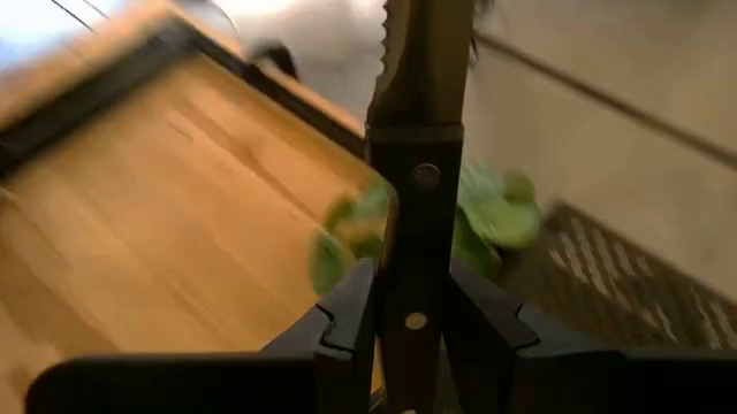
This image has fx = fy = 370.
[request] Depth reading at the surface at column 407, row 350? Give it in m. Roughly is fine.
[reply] Somewhere near 0.10 metres.
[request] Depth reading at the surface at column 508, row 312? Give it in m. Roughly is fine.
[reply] Somewhere near 0.07 metres.
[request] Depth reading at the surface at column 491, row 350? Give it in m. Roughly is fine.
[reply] Somewhere near 0.07 metres.
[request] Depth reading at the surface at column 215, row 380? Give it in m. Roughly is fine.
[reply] Somewhere near 0.03 metres.
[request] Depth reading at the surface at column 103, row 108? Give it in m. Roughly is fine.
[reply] Somewhere near 0.51 metres.
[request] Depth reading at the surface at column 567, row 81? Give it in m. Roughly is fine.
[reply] Somewhere near 1.70 metres.
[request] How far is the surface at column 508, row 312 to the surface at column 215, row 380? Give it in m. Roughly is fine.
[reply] Around 0.05 metres.
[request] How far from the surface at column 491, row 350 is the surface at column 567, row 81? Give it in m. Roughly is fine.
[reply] Estimated: 1.94 metres.
